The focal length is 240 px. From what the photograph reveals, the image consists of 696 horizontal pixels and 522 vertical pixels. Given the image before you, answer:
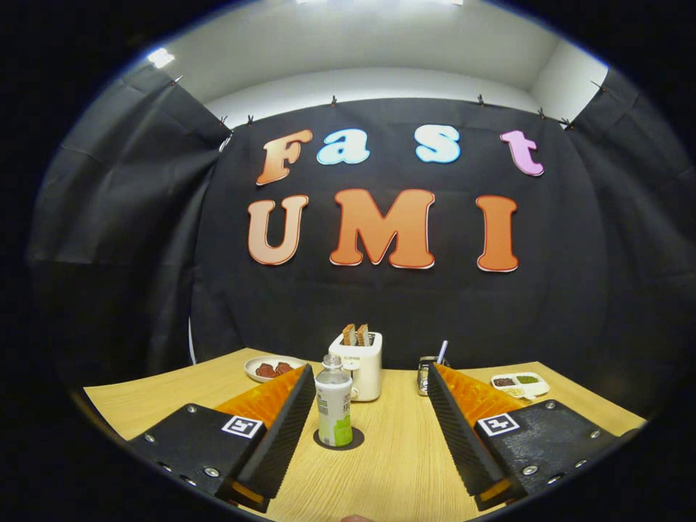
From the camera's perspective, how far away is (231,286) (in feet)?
3.061

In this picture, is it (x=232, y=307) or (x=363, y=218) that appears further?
(x=232, y=307)

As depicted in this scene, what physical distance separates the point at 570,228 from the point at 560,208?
0.313 feet

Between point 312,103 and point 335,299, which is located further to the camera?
point 312,103

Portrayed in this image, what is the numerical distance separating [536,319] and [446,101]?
1.123m

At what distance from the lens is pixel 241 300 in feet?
2.989

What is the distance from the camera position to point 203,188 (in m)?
1.069

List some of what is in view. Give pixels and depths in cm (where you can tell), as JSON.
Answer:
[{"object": "dark round coaster", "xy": [358, 440], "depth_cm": 31.1}, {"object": "wooden counter", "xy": [380, 464]}, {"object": "cup", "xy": [424, 374]}]

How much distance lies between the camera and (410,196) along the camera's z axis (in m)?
0.734

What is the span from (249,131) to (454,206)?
1211 millimetres

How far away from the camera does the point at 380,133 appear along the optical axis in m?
0.838

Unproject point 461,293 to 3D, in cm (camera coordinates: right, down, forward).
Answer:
(34.3, 11.4, 65.7)

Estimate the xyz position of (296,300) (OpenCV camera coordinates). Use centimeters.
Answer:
(-18.6, 15.9, 82.2)

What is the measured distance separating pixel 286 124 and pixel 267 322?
1.106m

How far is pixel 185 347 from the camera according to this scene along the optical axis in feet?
2.933

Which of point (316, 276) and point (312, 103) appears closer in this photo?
point (316, 276)

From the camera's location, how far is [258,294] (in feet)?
2.908

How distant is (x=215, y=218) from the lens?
101.6 cm
